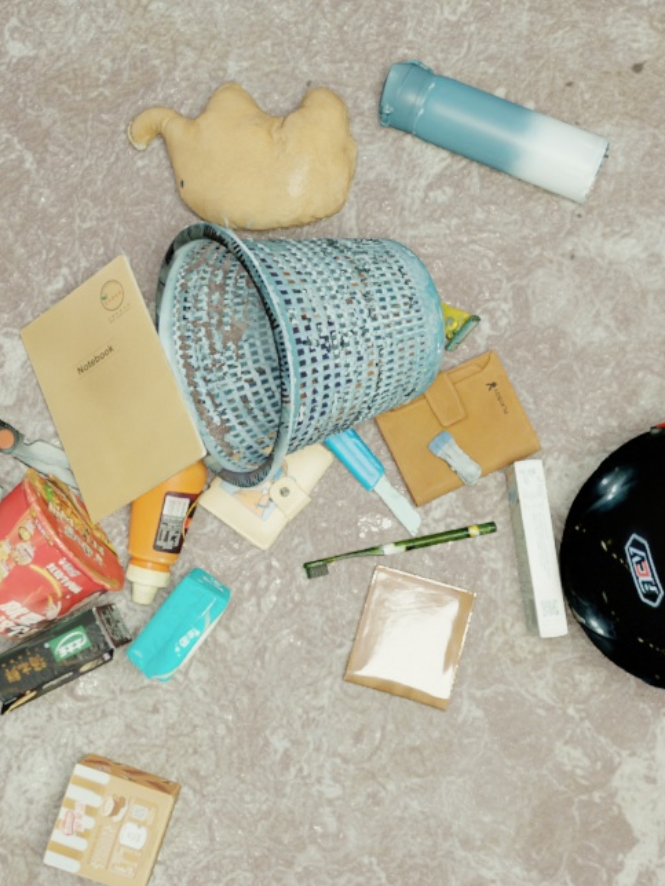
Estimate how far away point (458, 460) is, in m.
1.15
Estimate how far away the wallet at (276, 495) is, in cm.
119.8
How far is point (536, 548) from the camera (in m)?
1.14
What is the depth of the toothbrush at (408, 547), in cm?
119.1
